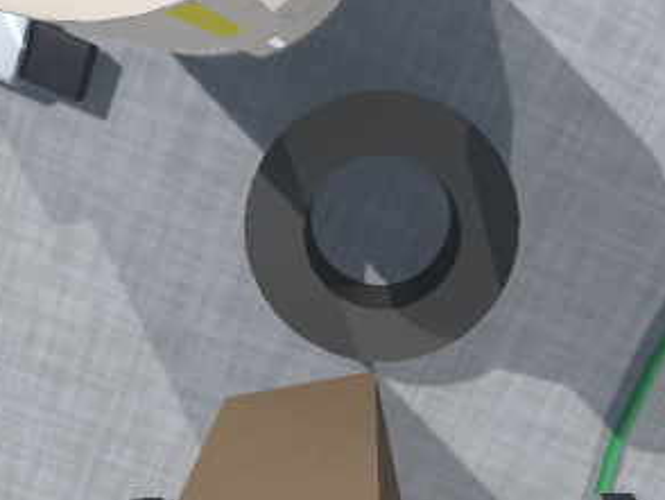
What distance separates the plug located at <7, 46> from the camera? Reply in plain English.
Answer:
It's roughly 13.8 centimetres from the lens.
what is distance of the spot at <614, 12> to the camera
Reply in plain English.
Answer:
Approximately 13.8 centimetres.
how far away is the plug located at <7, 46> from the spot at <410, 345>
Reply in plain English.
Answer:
Looks like 10.1 centimetres.
